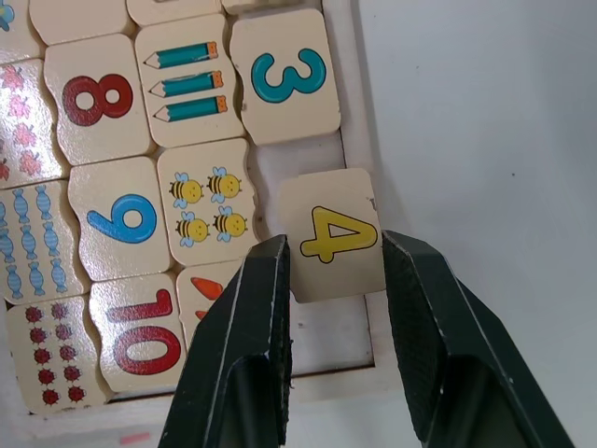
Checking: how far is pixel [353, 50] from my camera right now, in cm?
10.5cm
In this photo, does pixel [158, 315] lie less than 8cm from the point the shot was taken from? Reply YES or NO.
NO
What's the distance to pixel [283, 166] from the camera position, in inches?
4.2in
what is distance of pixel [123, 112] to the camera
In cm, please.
10.6cm
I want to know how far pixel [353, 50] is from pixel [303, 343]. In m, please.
0.088m
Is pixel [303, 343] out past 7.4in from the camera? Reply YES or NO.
NO
